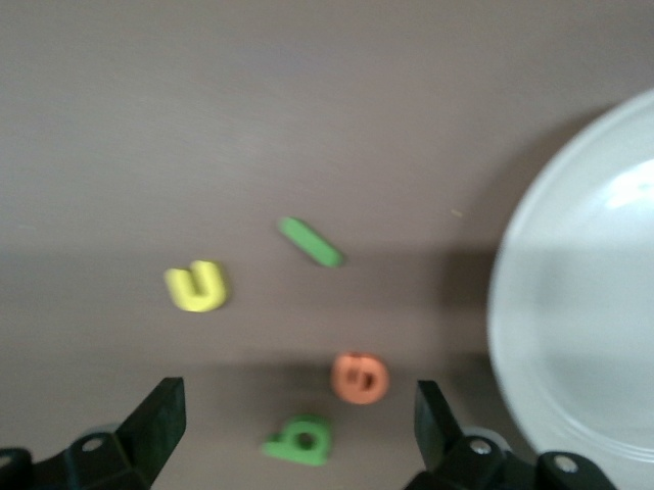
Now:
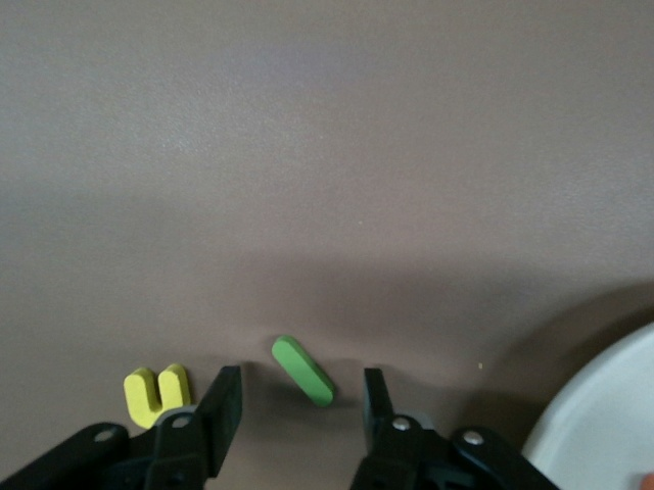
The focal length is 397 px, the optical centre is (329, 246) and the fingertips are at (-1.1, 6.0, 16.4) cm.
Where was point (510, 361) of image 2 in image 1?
[480, 207]
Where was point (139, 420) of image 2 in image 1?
[188, 306]
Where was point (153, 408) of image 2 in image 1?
[199, 294]
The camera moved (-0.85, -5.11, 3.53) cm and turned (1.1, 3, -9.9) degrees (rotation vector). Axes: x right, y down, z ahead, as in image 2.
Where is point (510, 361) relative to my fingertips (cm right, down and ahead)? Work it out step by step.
Match in image 1: (480, 207)
Lens distortion: small
With the camera's turn undone = (480, 207) rotated by (-1.1, -3, 9.9) degrees = (460, 240)
Parallax in y = 240 - 361 = -121 px
Pixels from centre = 240 - 246 = -6 px
Depth = (focal length * move down - pixels from centre * move ahead) / parallax = (397 * (-5.11) - (-6) * 3.53) / (-121) = (-2028.67 - (-21.18)) / (-121) = -2007.49 / (-121) = 16.6 cm
Right of the camera = (x - centre x) * depth / focal length = (510 - 329) * 16.6 / 397 = 7.6 cm
Down from the camera = (y - centre y) * depth / focal length = (361 - 246) * 16.6 / 397 = 4.8 cm
From the fingertips = (right, down, depth) - fingertips = (7.6, 4.8, 16.6) - (-1.1, 6.0, 16.4) = (8.7, -1.2, 0.2) cm
If I closed now, would that point be between the fingertips? no
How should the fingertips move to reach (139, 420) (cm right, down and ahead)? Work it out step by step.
Match in image 1: (188, 306)
Lens distortion: small
With the camera's turn undone = (188, 306) rotated by (-1.1, -3, 9.9) degrees = (155, 288)
Parallax in y = 288 - 420 = -132 px
Pixels from centre = 288 - 246 = 42 px
Depth = (focal length * move down - pixels from centre * move ahead) / parallax = (397 * (-5.11) - 42 * 3.53) / (-132) = (-2028.67 - 148.26) / (-132) = -2176.93 / (-132) = 16.5 cm
Right of the camera = (x - centre x) * depth / focal length = (139 - 329) * 16.5 / 397 = -7.9 cm
Down from the camera = (y - centre y) * depth / focal length = (420 - 246) * 16.5 / 397 = 7.2 cm
From the fingertips = (right, down, depth) - fingertips = (-7.9, 7.2, 16.5) - (-1.1, 6.0, 16.4) = (-6.8, 1.2, 0.1) cm
If I closed now, would that point be between the fingertips? no
